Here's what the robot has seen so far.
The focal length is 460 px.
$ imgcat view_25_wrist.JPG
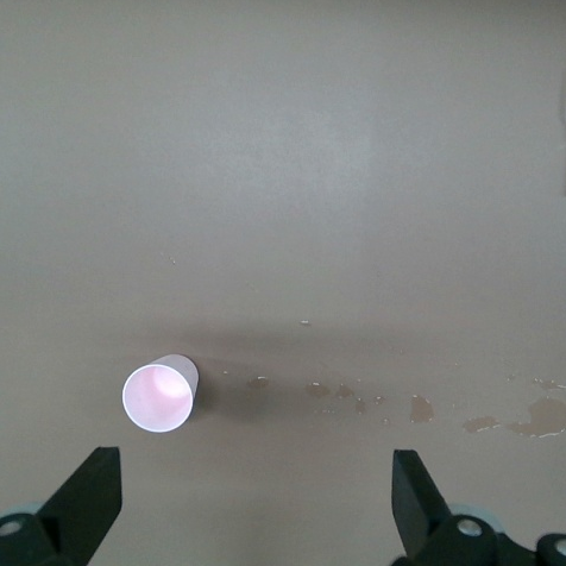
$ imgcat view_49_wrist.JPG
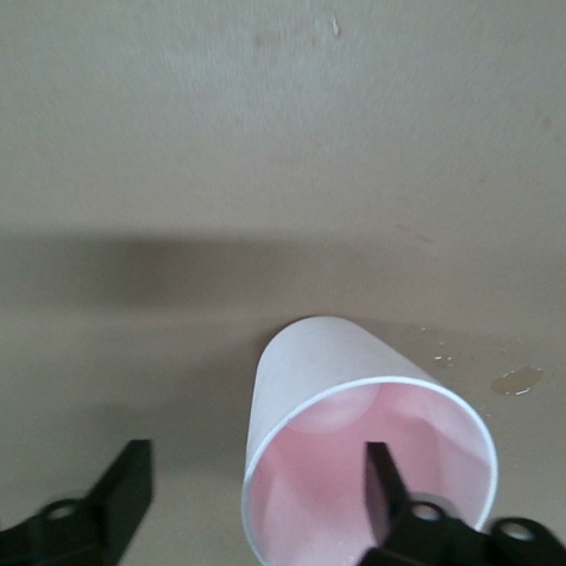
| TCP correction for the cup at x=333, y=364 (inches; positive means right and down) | 1.0, -1.5 |
